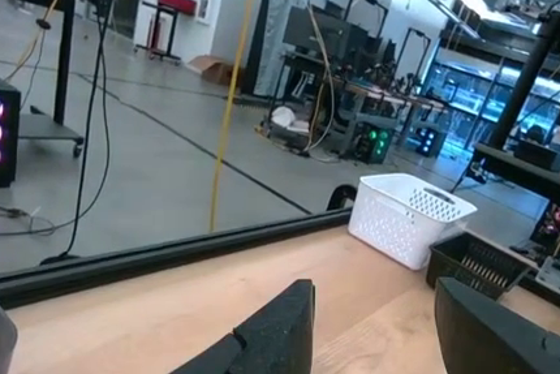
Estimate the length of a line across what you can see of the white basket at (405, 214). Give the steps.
Real size: about 13.5 cm
Edge pixels: (357, 195), (442, 237)
Apparent size = sqrt((442 - 357)^2 + (237 - 195)^2) = 95 px
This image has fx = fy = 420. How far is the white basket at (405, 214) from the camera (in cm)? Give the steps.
Depth = focal length * real size / apparent size = 420 * 13.5 / 95 = 59.7 cm
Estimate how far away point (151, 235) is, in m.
2.040
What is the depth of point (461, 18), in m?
4.936
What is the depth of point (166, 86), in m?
5.248
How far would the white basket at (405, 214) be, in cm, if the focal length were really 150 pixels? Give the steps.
Depth = focal length * real size / apparent size = 150 * 13.5 / 95 = 21.3 cm
